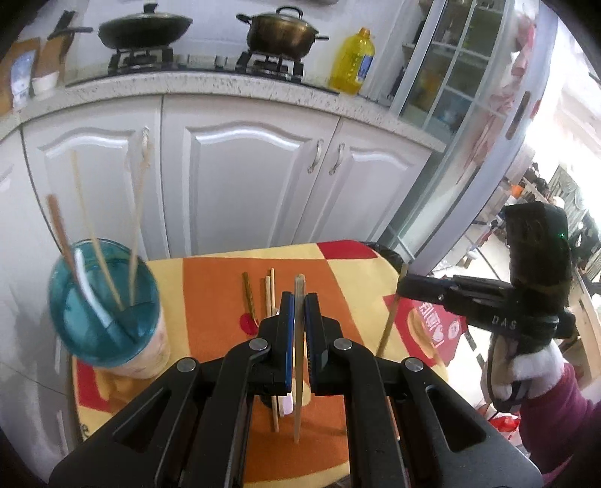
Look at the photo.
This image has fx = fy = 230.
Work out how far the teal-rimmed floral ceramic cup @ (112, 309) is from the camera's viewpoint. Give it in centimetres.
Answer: 18.8cm
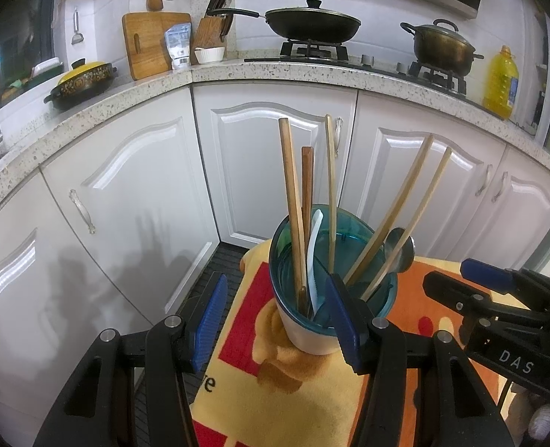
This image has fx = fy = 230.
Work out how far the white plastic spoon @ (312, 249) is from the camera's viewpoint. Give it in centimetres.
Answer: 22.7cm
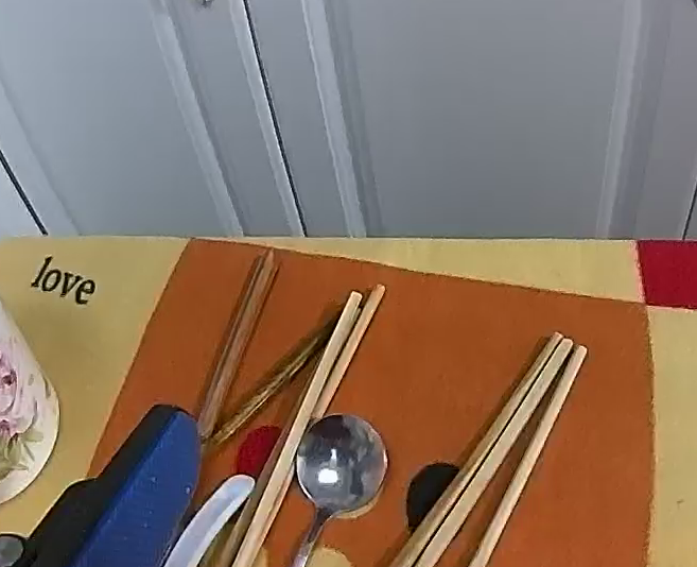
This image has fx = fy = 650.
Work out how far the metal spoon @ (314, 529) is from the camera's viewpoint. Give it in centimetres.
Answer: 26.4cm
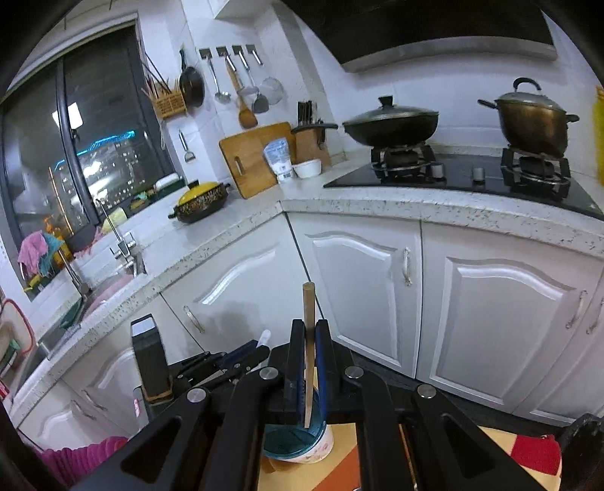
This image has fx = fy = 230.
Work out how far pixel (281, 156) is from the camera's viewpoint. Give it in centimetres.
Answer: 91.2cm
